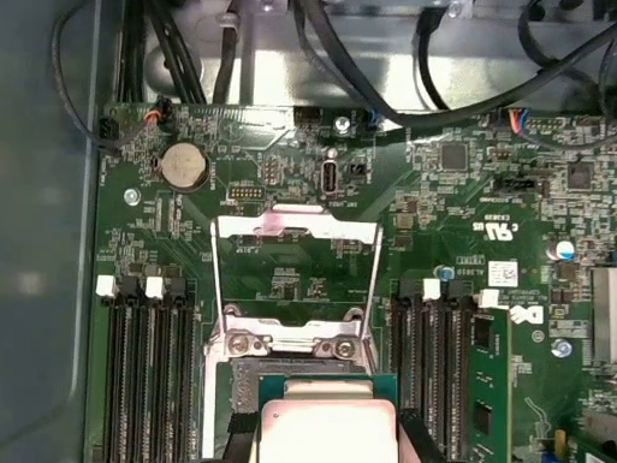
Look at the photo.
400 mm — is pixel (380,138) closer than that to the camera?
Yes
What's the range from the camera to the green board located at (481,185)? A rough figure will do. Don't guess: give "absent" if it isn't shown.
219 mm
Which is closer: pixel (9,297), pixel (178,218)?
Pixel (9,297)
